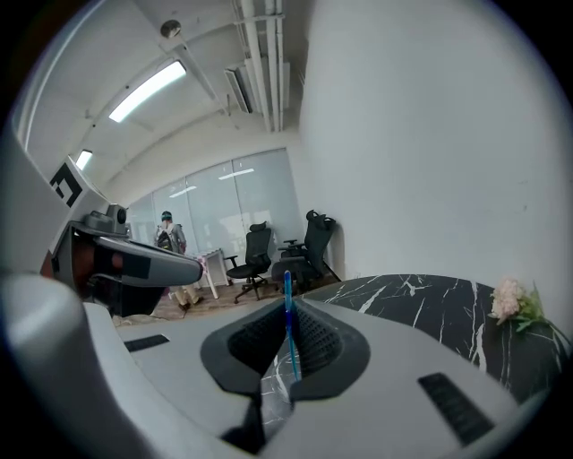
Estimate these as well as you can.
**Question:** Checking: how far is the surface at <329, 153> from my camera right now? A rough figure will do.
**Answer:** It's about 123 centimeters away.

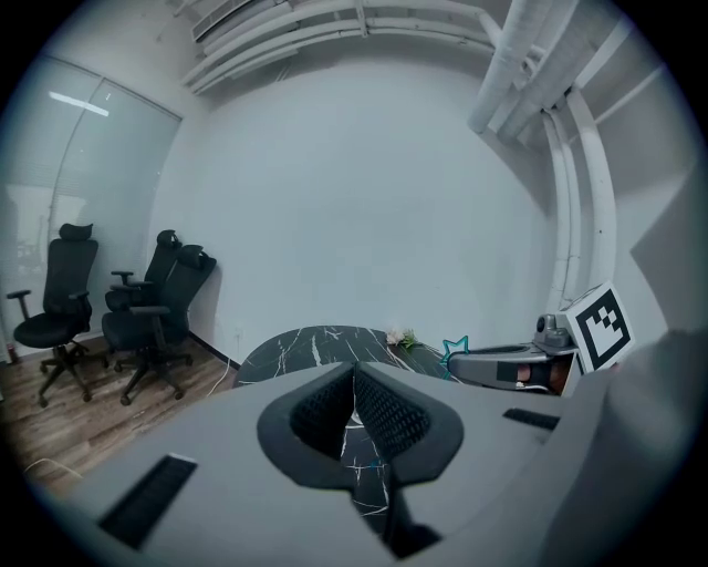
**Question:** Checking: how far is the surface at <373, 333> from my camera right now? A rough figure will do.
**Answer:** It's about 82 centimeters away.

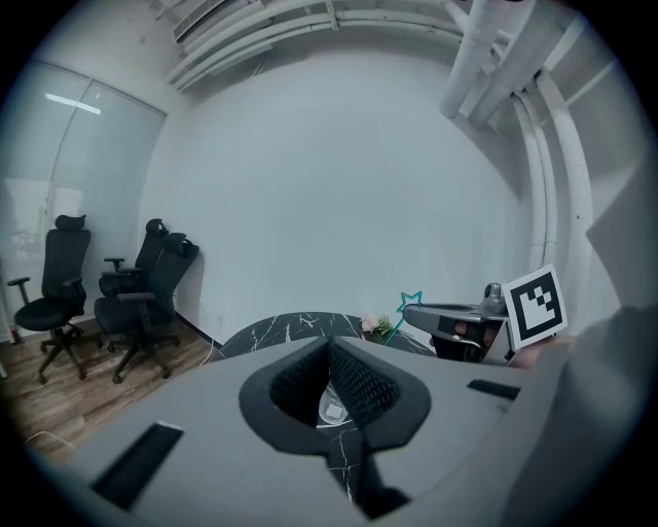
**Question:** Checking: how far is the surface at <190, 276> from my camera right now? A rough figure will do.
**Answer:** It's about 114 centimeters away.

